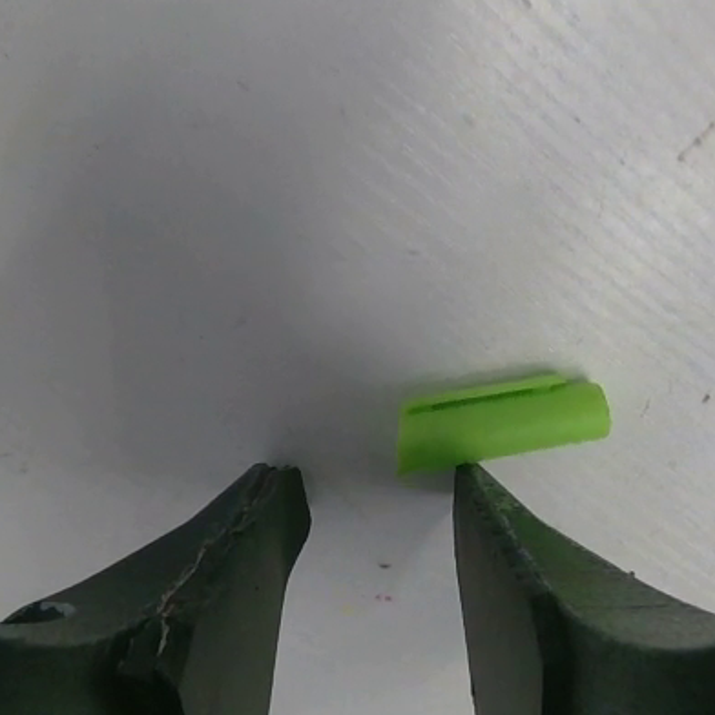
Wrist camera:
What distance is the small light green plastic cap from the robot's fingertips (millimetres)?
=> 27 millimeters.
